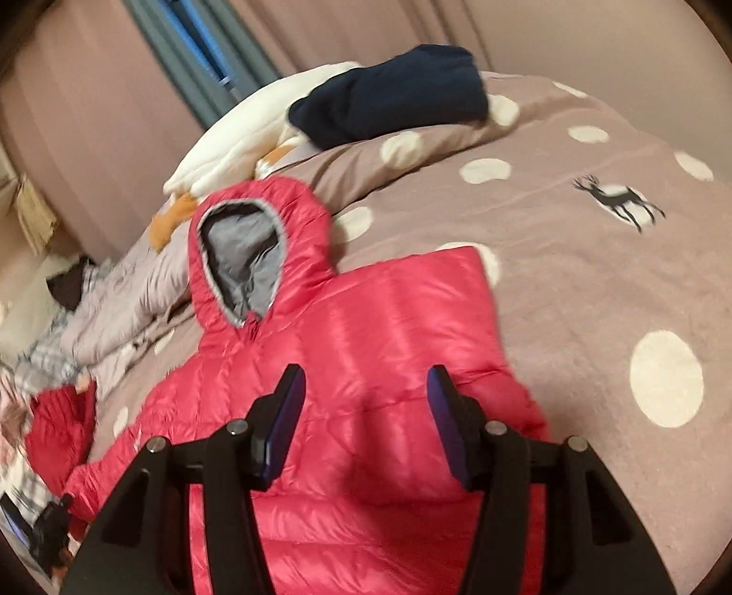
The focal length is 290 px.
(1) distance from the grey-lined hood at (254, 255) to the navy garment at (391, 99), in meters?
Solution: Estimated: 0.293 m.
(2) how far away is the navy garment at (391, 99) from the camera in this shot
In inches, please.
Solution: 13.8 in from the camera.
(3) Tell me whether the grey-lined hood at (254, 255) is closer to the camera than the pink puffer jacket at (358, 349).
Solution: No
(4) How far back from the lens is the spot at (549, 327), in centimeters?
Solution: 16.8 cm or so.
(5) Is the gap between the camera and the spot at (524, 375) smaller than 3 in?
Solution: No
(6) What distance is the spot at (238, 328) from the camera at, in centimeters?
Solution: Depth: 29.0 cm.
